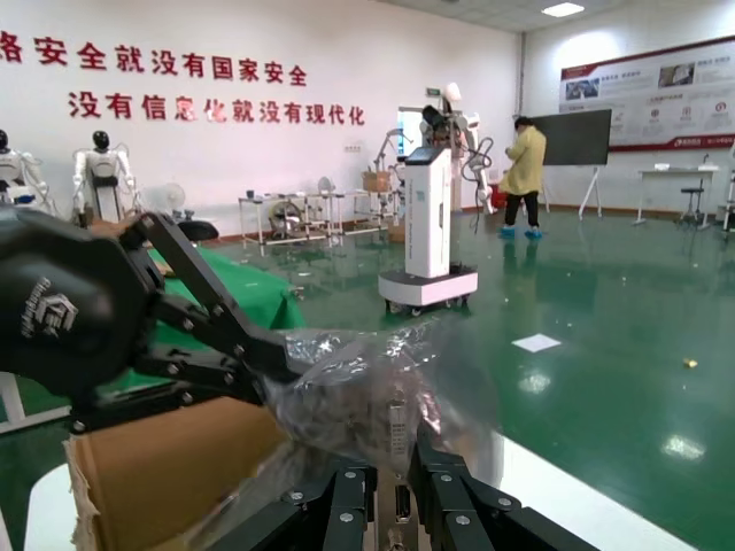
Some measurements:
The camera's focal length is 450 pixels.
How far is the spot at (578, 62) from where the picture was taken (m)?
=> roughly 6.53 m
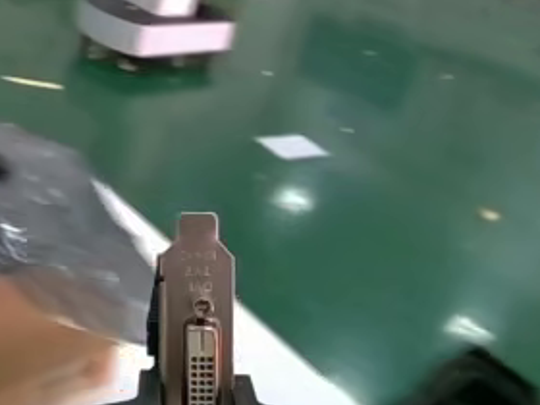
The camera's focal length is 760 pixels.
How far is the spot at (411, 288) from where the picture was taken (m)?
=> roughly 2.42 m
